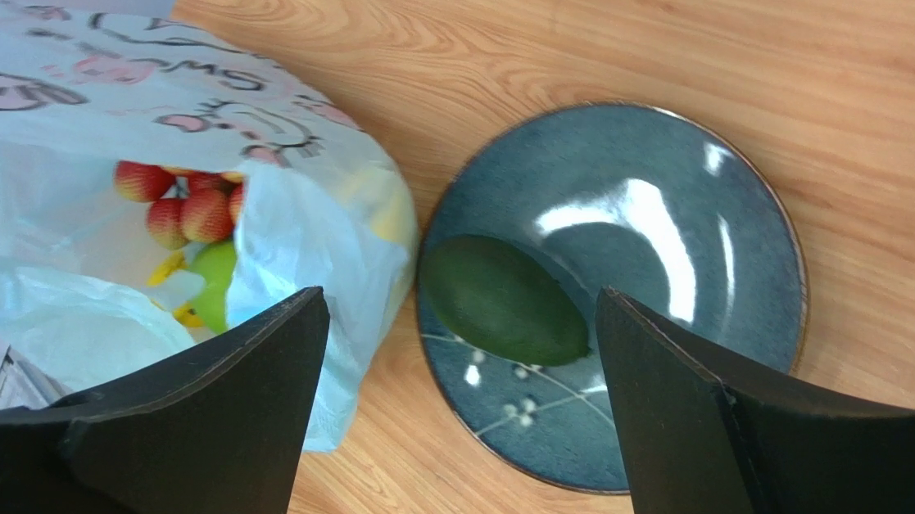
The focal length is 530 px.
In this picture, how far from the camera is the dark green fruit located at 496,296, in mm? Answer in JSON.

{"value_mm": 274}

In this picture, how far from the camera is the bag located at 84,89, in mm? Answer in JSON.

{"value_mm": 253}

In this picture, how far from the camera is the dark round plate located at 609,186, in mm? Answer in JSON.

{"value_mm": 302}

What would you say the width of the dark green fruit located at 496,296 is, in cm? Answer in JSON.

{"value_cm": 5.5}

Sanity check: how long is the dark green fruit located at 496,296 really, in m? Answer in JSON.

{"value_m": 0.099}

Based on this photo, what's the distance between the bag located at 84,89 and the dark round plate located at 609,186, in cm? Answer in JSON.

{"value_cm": 27.4}

